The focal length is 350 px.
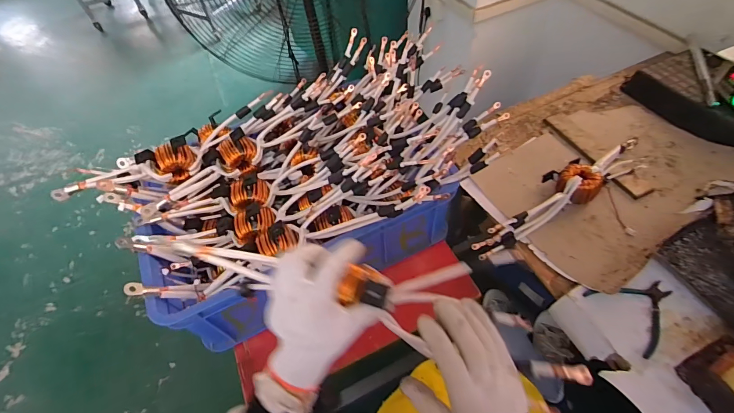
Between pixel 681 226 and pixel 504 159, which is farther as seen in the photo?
pixel 504 159

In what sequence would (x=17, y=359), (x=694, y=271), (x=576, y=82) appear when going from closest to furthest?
1. (x=694, y=271)
2. (x=576, y=82)
3. (x=17, y=359)

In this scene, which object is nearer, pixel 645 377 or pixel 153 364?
pixel 645 377

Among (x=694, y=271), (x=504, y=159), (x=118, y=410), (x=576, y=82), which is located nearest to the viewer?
(x=694, y=271)

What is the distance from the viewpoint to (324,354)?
357mm

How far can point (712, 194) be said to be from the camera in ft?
2.470

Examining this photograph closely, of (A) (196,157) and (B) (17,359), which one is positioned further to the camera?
(B) (17,359)

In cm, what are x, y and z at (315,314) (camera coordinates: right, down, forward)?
(-5.0, 10.5, 34.1)

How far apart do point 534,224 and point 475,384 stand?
54.0cm

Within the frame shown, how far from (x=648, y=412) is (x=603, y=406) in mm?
63

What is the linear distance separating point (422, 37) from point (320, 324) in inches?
26.13

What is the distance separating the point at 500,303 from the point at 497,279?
3.40 inches

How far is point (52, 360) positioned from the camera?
5.050 feet

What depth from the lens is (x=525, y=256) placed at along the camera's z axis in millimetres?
759

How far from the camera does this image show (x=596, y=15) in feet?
4.479

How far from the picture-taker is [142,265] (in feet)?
2.085

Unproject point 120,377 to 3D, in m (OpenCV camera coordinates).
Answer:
(-1.008, 0.699, 1.438)

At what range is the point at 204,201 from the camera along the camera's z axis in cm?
73.6

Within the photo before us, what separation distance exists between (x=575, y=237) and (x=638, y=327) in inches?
8.23

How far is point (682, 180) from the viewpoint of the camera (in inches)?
32.35

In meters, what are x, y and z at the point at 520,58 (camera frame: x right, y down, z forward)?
(0.717, -0.692, 1.643)

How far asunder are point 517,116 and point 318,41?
0.781m

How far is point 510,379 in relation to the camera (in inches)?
13.69
